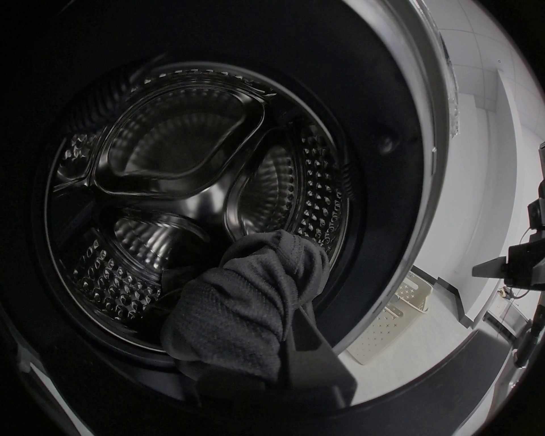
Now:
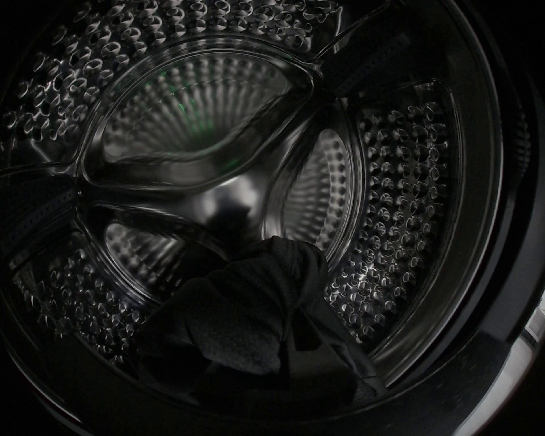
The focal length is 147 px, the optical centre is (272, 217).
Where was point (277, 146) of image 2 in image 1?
[237, 161]
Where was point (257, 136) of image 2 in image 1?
[223, 155]
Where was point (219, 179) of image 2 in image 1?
[199, 188]
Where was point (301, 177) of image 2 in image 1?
[254, 179]
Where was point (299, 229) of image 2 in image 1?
[255, 216]
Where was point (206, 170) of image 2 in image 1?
[189, 181]
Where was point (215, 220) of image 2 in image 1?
[196, 213]
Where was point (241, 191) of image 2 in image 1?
[212, 192]
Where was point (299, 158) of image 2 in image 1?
[252, 168]
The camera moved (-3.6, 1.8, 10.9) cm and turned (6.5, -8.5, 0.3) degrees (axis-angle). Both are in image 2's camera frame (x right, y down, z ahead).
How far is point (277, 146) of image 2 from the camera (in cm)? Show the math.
Match in image 1: (237, 161)
Lens distortion: small
Corrected for the turn = (237, 161) rotated by (-6.5, 8.5, -0.3) degrees = (260, 181)
Parallax in y = 181 - 146 = 35 px
Pixels from centre = 181 - 217 = -36 px
Depth = (focal length * move down - pixels from centre * move ahead) / parallax = (147 * 1.8 - (-36) * 10.9) / 35 = (264.6 - (-392.4)) / 35 = 657 / 35 = 18.8 cm
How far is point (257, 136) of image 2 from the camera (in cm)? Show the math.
Match in image 1: (223, 155)
Lens distortion: too large to triangulate
Depth ≈ 17.4 cm
